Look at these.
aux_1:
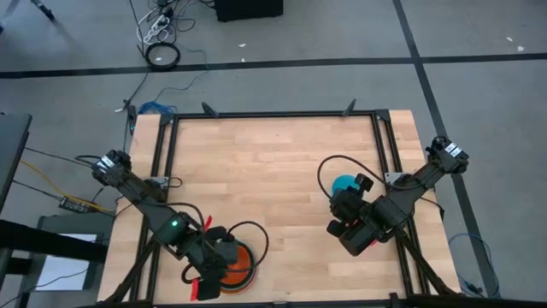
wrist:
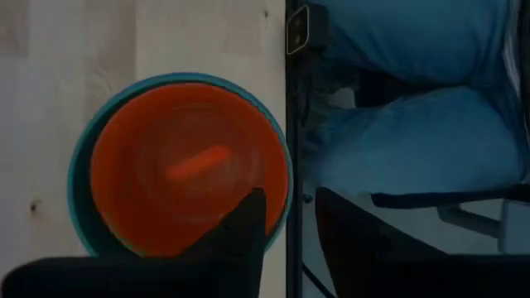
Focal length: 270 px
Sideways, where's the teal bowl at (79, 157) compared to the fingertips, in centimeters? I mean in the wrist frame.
For the teal bowl at (79, 157): 13.0 cm to the left.
